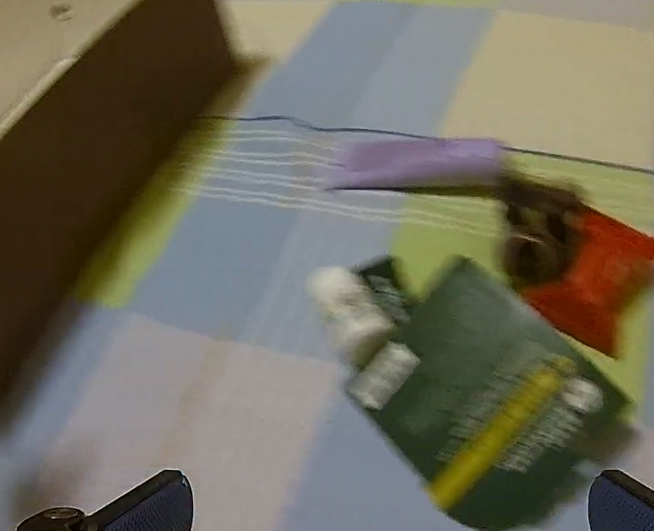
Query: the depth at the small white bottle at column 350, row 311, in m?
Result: Somewhere near 0.304 m.
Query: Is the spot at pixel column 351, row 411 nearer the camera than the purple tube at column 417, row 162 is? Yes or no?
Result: Yes.
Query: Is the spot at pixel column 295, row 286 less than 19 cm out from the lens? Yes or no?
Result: No.
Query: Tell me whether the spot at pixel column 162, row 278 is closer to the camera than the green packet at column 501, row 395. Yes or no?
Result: No.
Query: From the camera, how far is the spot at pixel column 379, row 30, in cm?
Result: The camera is 49.4 cm from the spot at pixel column 379, row 30.
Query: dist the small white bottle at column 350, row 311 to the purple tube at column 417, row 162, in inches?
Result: That's roughly 4.4 in.
